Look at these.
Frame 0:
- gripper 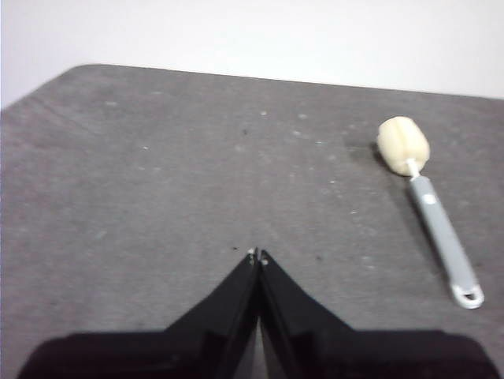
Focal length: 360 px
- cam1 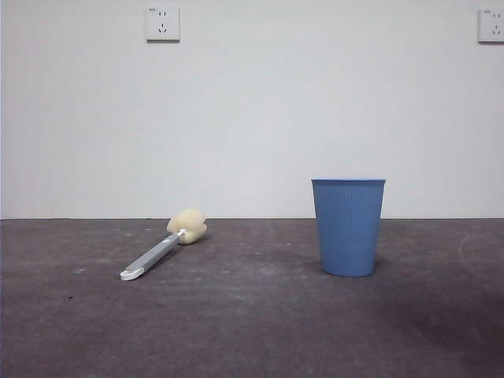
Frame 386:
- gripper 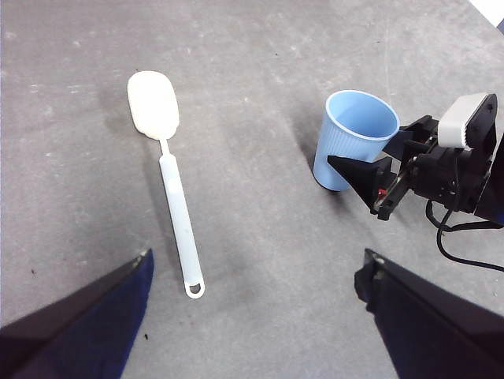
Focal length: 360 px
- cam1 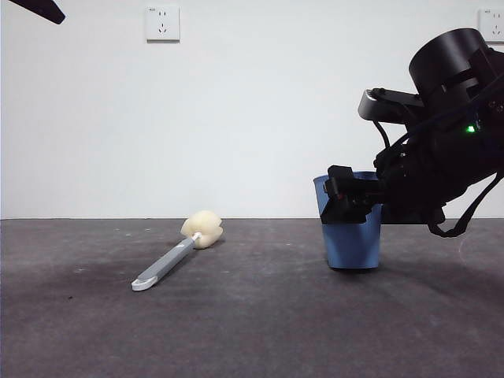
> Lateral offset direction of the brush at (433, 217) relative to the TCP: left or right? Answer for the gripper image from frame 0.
right
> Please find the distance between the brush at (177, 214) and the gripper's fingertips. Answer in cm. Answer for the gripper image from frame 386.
27.1 centimetres
